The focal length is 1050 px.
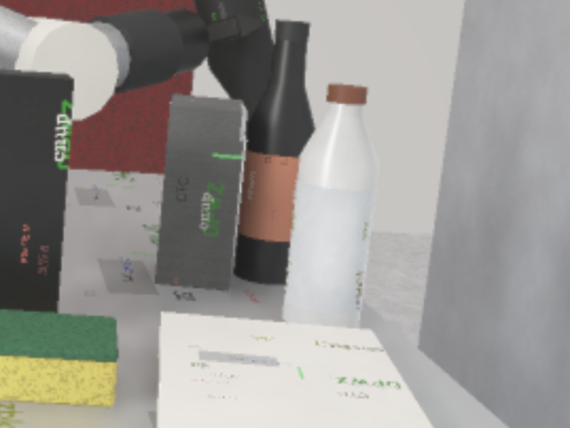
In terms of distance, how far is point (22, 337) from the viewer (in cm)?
61.4

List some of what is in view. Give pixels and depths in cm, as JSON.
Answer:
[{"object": "bottle", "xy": [333, 217], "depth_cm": 80.3}, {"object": "box", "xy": [200, 191], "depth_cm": 88.5}]

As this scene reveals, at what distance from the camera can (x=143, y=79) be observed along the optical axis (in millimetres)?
989

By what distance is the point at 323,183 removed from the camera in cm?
80.1

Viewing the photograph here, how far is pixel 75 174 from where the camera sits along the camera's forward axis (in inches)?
55.02

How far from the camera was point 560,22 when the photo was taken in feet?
4.241

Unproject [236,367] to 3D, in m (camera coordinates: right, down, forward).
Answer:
(-0.031, 0.096, 0.661)

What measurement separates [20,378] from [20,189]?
0.476 ft

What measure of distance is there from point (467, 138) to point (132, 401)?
97.5 centimetres

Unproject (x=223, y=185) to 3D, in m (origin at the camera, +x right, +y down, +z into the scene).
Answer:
(-0.051, -0.024, 0.886)

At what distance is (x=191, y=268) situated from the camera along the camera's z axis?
897mm

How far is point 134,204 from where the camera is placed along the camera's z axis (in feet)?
4.061

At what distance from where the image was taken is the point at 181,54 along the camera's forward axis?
3.356 feet

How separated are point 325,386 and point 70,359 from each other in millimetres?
155
